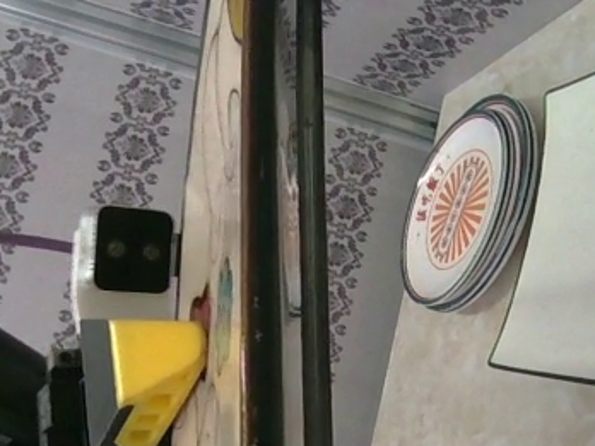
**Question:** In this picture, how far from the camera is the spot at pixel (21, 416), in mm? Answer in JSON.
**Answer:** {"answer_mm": 329}

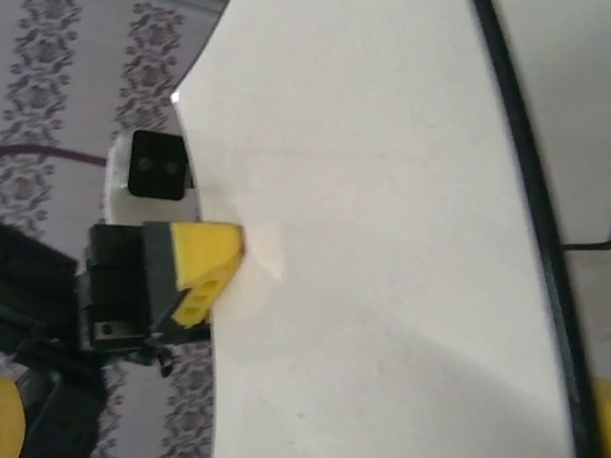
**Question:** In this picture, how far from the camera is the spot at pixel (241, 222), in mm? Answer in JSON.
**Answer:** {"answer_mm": 249}

